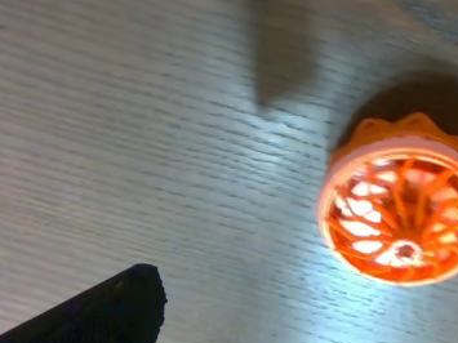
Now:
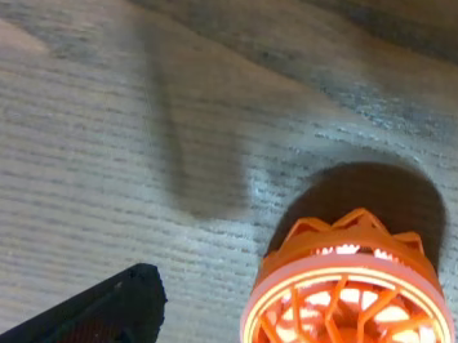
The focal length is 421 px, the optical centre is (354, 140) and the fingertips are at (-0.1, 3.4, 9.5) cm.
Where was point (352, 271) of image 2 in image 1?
[417, 151]
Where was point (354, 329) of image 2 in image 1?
[414, 203]
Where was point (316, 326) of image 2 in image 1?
[383, 200]
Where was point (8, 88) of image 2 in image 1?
out of view
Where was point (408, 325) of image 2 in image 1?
[456, 204]
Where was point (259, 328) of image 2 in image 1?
[334, 198]
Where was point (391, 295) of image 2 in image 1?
[447, 176]
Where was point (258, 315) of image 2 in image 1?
[333, 187]
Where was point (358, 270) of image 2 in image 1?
[422, 151]
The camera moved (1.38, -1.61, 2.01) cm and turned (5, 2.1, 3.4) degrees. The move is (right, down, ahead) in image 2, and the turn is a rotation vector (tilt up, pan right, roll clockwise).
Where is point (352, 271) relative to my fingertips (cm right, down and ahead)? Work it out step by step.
Same point in image 1: (417, 151)
Lens distortion: small
Without the rotation = (417, 151) rotated by (-5, -2.1, -3.4) degrees = (403, 184)
Shift in y = 184 - 271 = -87 px
Pixels from centre = 184 - 140 = 44 px
Depth = (focal length × move down - pixels from centre × move ahead) / shift = (421 × (-1.61) - 44 × 2.01) / (-87) = (-677.81 - 88.44) / (-87) = -766.25 / (-87) = 8.8 cm
Right of the camera = (x - centre x) × depth / focal length = (352 - 354) × 8.8 / 421 = 0.0 cm
Down from the camera = (y - centre y) × depth / focal length = (271 - 140) × 8.8 / 421 = 2.7 cm
Offset = (right, down, depth) - fingertips = (0.0, 2.7, 8.8) - (-0.1, 3.4, 9.5) = (0.1, -0.7, -0.7) cm
Between the fingers? yes
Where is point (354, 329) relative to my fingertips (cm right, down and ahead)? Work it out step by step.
Same point in image 1: (414, 203)
Lens distortion: small
Without the rotation = (414, 203) rotated by (-5, -2.1, -3.4) degrees = (404, 237)
Shift in y = 237 - 329 = -92 px
Pixels from centre = 237 - 140 = 97 px
Depth = (focal length × move down - pixels from centre × move ahead) / shift = (421 × (-1.61) - 97 × 2.01) / (-92) = (-677.81 - 194.97) / (-92) = -872.78 / (-92) = 9.5 cm
Right of the camera = (x - centre x) × depth / focal length = (354 - 354) × 9.5 / 421 = 0.0 cm
Down from the camera = (y - centre y) × depth / focal length = (329 - 140) × 9.5 / 421 = 4.3 cm
Offset = (right, down, depth) - fingertips = (0.0, 4.3, 9.5) - (-0.1, 3.4, 9.5) = (0.1, 0.9, 0.0) cm
Between the fingers? yes
